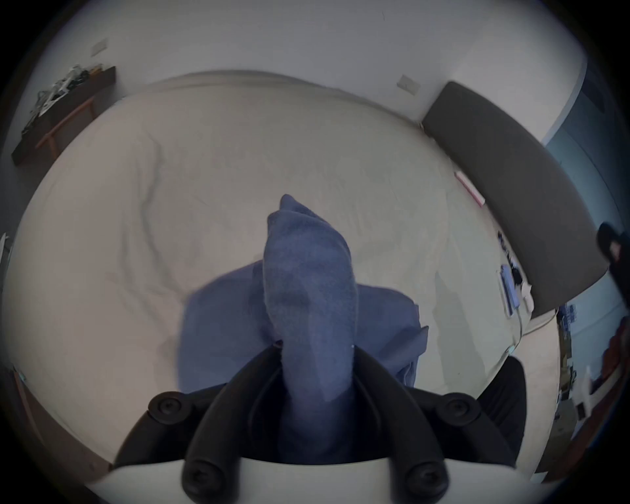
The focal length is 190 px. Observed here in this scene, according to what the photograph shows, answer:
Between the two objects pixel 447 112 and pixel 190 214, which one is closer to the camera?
pixel 190 214

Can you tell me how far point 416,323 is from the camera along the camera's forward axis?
0.713 feet

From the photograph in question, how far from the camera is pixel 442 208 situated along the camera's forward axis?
43.1cm

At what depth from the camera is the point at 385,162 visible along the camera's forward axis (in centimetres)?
44.6

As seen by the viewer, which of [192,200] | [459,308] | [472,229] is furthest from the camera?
[472,229]

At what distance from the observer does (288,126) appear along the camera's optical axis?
1.312 ft

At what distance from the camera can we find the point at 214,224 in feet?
0.704

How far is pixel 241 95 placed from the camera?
461mm

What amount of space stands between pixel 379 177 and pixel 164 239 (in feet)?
1.391

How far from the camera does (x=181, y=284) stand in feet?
0.548

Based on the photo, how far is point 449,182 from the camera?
0.583m

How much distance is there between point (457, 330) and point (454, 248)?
0.196m

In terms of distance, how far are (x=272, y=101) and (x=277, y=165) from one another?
39.4 centimetres

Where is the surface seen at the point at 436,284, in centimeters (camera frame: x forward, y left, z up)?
(28.1, -21.4, -5.7)

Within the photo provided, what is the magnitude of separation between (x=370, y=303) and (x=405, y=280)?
89mm

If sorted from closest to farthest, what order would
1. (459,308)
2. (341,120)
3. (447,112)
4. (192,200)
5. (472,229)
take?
(192,200)
(459,308)
(472,229)
(341,120)
(447,112)

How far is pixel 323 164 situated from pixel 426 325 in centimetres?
34.2

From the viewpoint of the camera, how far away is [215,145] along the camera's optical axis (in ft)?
0.963

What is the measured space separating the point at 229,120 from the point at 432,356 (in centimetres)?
63.3

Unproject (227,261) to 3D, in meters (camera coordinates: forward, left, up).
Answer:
(0.198, 0.099, -0.010)

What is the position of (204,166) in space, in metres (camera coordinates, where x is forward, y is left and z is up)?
(0.259, 0.187, 0.146)

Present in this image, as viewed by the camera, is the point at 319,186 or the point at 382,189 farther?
the point at 382,189
